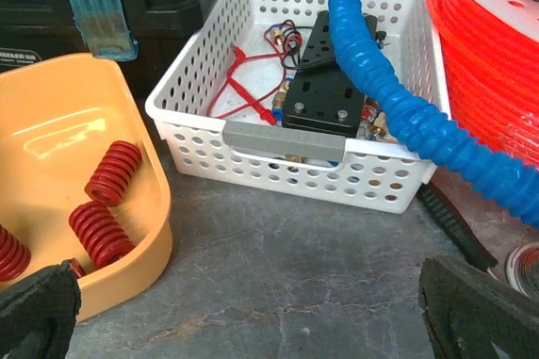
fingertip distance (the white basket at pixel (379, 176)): 185 millimetres
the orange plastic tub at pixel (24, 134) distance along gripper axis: 261 millimetres
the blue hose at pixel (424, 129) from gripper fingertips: 154 millimetres
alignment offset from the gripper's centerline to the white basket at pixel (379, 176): 96 millimetres to the right; 55 millimetres down
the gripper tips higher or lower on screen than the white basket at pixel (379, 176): lower
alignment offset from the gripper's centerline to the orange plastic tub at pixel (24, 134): 217 millimetres to the left; 75 millimetres down
